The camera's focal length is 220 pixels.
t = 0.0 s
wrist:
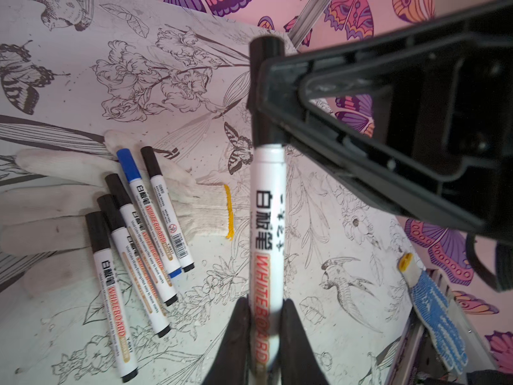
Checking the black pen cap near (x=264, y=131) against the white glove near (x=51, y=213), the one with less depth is the black pen cap.
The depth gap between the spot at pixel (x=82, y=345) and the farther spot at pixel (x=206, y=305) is 5.8 centimetres.
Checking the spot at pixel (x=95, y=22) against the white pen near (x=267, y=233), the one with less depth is the white pen near (x=267, y=233).
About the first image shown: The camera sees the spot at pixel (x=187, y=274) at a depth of 24.7 centimetres.
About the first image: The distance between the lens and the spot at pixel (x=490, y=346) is 51.8 centimetres.
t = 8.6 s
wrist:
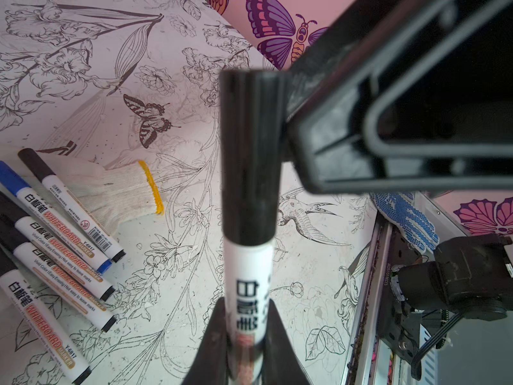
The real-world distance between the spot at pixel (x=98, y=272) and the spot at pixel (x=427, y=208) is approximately 66.4 centimetres.
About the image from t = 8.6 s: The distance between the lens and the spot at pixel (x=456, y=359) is 38.3 centimetres.
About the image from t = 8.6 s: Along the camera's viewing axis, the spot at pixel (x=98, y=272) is 20.1 centimetres out.
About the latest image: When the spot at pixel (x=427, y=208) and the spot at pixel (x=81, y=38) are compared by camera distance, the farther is the spot at pixel (x=427, y=208).
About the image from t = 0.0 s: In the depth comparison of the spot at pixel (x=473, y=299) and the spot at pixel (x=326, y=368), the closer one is the spot at pixel (x=326, y=368).
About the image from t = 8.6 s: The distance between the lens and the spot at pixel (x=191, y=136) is 33.0 centimetres.
